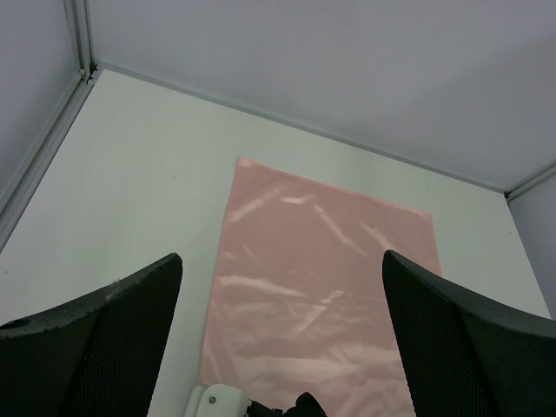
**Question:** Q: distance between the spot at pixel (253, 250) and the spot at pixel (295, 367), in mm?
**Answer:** 208 millimetres

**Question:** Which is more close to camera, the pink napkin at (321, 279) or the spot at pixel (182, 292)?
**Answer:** The spot at pixel (182, 292)

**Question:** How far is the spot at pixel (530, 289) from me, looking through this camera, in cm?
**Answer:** 82.5 centimetres

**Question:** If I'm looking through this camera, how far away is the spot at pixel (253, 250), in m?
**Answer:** 0.617 metres

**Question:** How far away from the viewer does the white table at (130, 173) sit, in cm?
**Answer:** 61.6 centimetres

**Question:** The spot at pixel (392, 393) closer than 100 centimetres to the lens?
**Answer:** Yes

